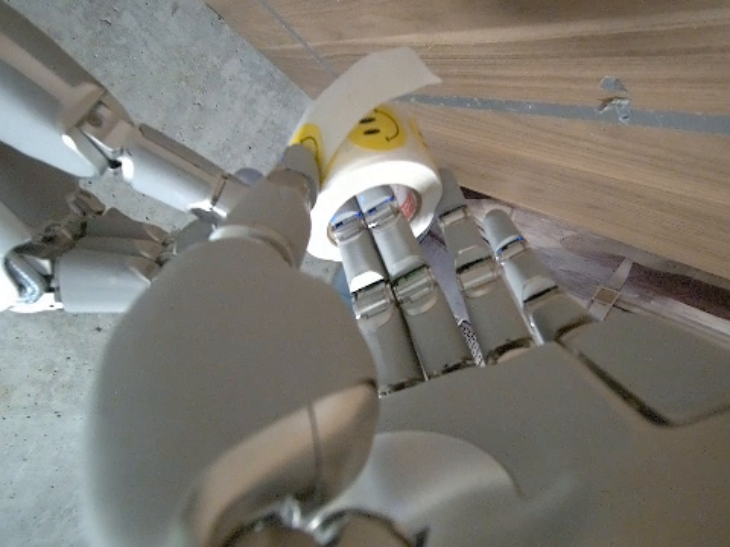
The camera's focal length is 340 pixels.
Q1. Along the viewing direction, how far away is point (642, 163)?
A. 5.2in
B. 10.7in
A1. B. 10.7in

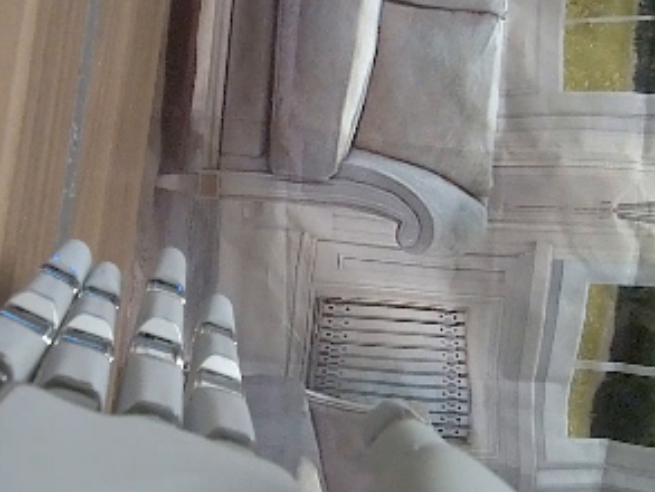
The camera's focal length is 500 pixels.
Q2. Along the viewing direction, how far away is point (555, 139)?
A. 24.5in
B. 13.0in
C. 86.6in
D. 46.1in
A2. A. 24.5in

